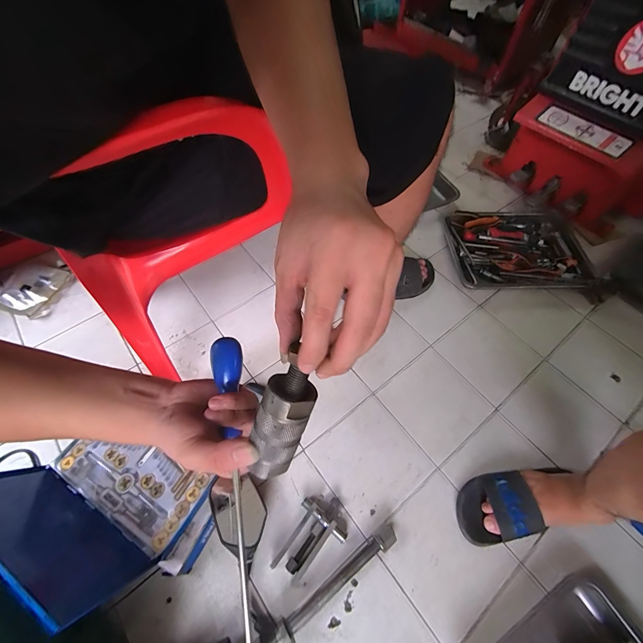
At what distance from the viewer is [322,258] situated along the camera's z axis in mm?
170

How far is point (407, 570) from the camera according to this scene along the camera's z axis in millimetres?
568

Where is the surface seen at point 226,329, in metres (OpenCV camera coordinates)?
(-0.251, 0.022, 0.836)

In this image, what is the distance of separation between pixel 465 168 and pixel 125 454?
1413 mm

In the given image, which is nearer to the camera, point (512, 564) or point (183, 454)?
point (183, 454)

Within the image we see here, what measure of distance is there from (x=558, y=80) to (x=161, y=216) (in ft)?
3.765

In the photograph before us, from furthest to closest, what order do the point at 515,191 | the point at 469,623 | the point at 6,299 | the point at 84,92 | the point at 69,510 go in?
the point at 515,191 → the point at 6,299 → the point at 69,510 → the point at 469,623 → the point at 84,92

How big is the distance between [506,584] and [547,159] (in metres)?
1.193

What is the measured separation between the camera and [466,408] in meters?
0.727

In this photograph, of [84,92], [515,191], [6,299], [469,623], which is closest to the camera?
[84,92]

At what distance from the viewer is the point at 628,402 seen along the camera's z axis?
740 millimetres

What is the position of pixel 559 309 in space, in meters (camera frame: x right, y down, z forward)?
(0.661, -0.033, 0.876)

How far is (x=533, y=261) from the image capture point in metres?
0.924

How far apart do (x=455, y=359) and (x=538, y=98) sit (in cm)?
83.3

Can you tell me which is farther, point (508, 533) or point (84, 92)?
point (508, 533)

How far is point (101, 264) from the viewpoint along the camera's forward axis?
1.460ft

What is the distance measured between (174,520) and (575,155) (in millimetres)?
1384

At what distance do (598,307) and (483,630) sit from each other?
823 millimetres

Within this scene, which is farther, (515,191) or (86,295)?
(515,191)

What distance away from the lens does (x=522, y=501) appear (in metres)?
0.584

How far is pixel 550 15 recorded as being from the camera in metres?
1.244

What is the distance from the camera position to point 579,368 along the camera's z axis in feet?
2.599

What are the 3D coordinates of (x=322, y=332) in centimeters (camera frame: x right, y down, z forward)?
(0.0, 0.6, 18.3)
